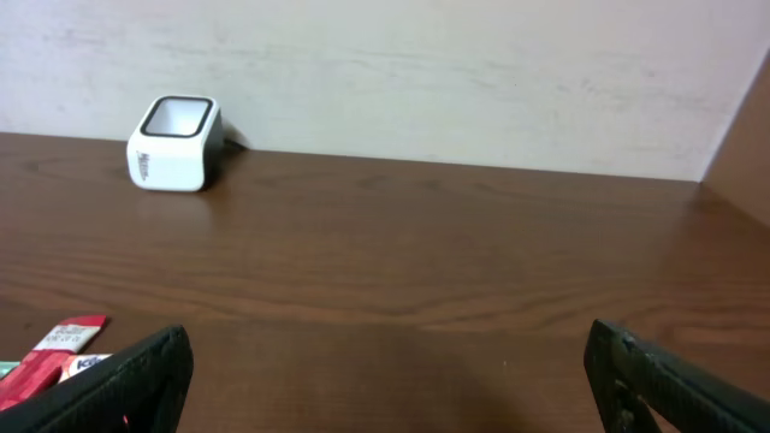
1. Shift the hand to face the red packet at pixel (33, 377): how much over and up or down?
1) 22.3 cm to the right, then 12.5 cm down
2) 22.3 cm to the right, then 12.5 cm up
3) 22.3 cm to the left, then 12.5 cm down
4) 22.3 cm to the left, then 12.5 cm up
3
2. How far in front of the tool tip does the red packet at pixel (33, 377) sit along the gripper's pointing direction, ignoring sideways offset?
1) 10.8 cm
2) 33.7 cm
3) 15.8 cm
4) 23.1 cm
1
